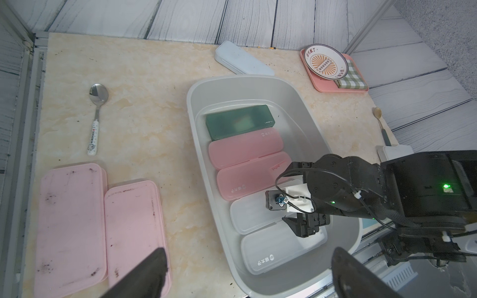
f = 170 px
Operator: How far into the scene is the green case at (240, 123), counting from the camera? Give it in millimeters. Spell it out.
Robot: four hundred fifty-two millimetres
Operator: Estimate how far the green case sits to the left or right of the gripper tips. Give it in millimeters. Spell it out.
Robot: ten millimetres to the left
